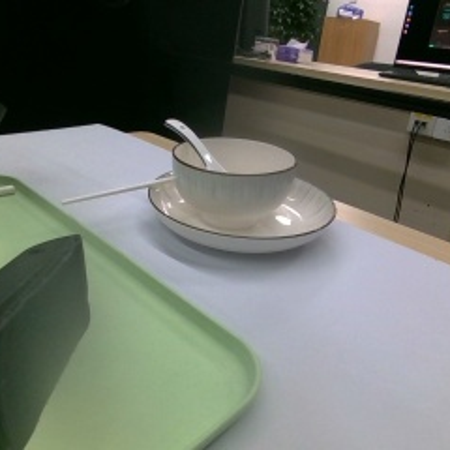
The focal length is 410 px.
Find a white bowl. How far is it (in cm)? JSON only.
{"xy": [233, 197], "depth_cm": 33.8}
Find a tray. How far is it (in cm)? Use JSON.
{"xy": [158, 385], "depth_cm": 21.5}
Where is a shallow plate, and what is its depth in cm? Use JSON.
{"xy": [304, 214], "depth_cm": 40.5}
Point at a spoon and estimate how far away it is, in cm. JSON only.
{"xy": [180, 128], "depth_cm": 39.9}
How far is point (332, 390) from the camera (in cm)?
22.8
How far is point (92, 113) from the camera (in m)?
1.029
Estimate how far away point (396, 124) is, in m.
1.478
